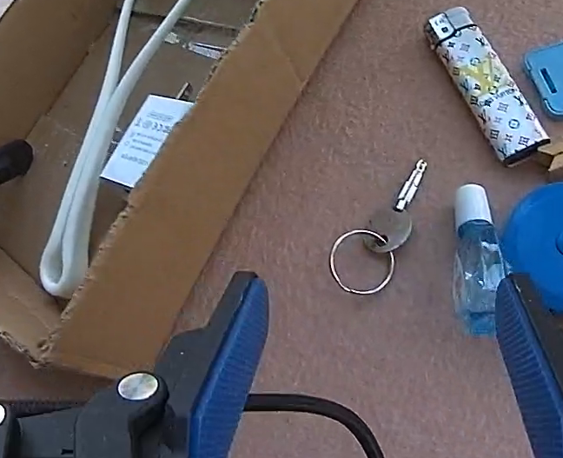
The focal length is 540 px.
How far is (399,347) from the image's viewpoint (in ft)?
0.634

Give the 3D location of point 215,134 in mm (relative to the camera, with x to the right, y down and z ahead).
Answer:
(-25, -34, 196)

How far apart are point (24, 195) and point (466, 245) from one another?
0.237m

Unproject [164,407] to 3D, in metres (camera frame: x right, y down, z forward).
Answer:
(-0.020, 0.029, 0.083)

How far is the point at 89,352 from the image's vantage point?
0.592 feet

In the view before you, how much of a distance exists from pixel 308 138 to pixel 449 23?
0.274 feet

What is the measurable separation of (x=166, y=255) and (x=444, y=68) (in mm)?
145

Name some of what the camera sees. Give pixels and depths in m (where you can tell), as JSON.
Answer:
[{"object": "lighter", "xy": [486, 86], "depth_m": 0.204}, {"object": "cardboard box", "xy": [239, 99], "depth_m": 0.200}, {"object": "ring", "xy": [378, 238]}, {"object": "white massager", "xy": [109, 108], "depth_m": 0.246}, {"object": "white charger", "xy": [148, 138]}, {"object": "small blue bottle", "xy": [473, 268], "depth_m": 0.170}]

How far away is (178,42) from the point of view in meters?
0.278

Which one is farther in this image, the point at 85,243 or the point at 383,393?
the point at 85,243

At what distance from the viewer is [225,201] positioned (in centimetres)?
22.1

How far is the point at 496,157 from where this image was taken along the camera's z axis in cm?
20.3

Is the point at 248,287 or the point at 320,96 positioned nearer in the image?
the point at 248,287

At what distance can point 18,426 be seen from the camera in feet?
0.259

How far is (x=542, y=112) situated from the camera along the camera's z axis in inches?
7.98

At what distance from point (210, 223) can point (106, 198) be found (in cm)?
7.2

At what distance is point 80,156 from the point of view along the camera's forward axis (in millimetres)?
243

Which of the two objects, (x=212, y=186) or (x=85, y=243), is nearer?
(x=212, y=186)
